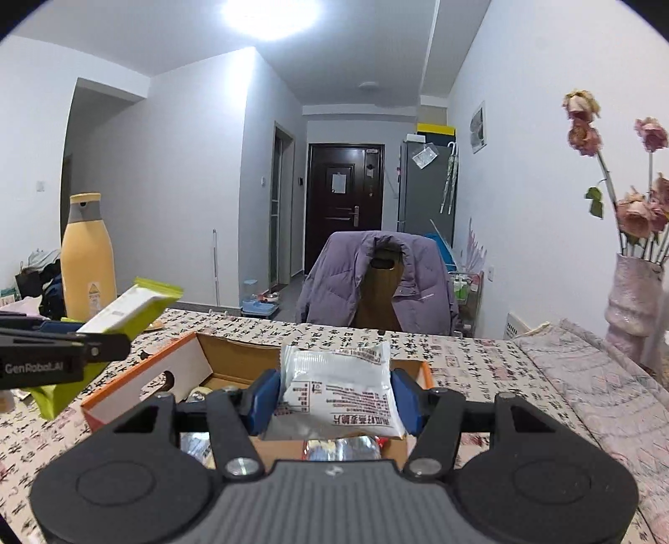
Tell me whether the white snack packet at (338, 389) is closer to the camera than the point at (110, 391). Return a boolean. True
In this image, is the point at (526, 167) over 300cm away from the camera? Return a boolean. False
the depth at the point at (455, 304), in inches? The point at (455, 304) sits about 46.0in away.
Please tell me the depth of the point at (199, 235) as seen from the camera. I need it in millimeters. 2709mm or so.
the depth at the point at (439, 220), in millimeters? 2820mm from the camera.
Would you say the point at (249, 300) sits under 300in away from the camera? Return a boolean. True
